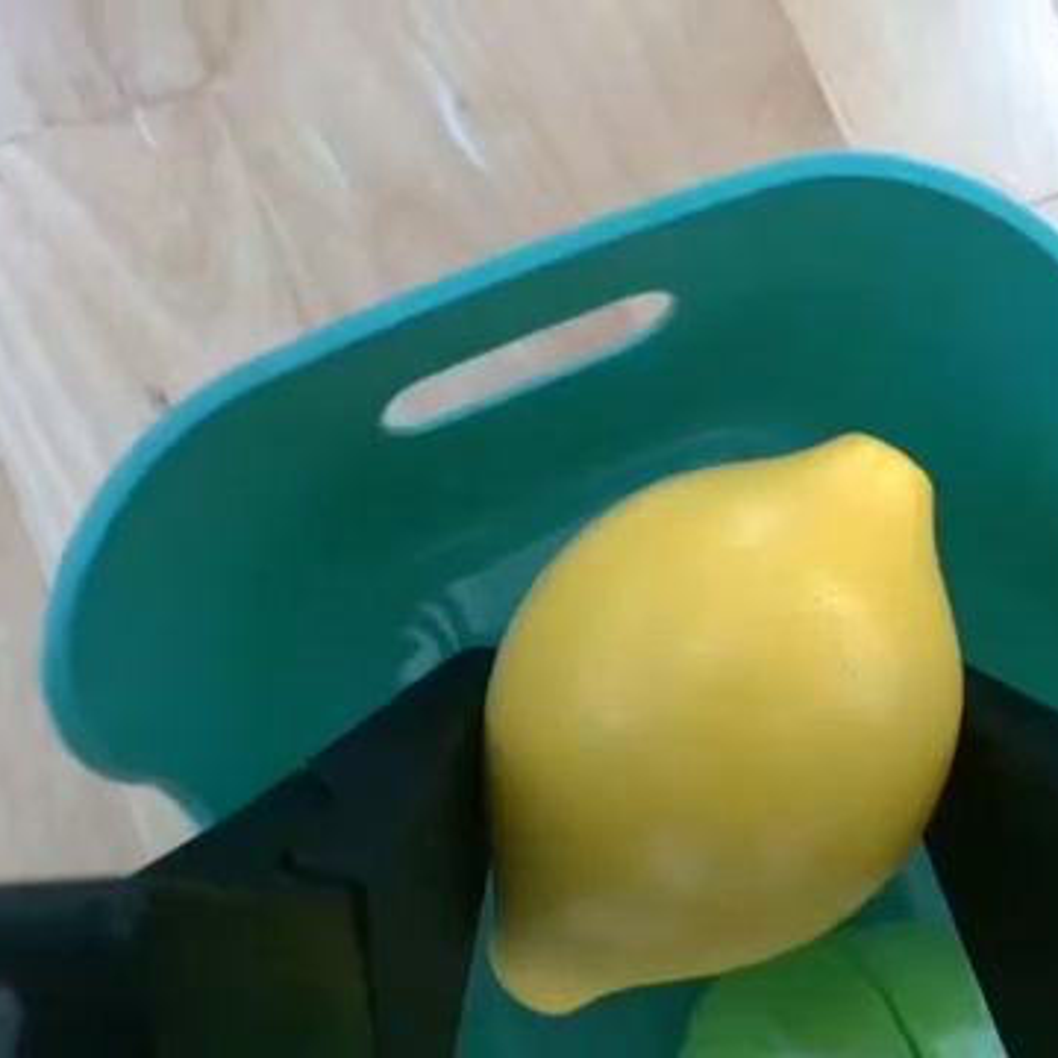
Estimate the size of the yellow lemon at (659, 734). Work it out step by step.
True size ~ 4.3 cm
Opposite edges: (489, 774), (959, 665)
Size in pixels = sqrt((959 - 489)**2 + (774 - 665)**2) = 482 px
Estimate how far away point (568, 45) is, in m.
0.159
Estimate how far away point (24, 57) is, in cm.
14.8
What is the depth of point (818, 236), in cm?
10.1
